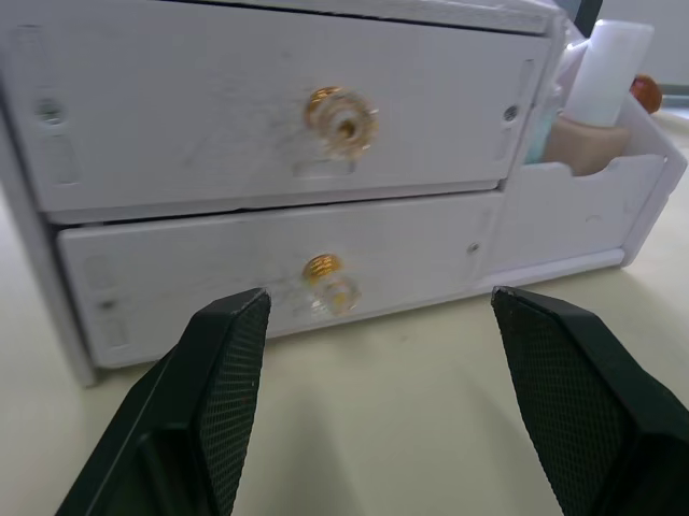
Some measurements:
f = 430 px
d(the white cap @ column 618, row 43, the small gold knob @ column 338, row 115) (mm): 159
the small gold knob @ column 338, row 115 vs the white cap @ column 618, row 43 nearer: small gold knob
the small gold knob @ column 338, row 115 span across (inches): 0.6
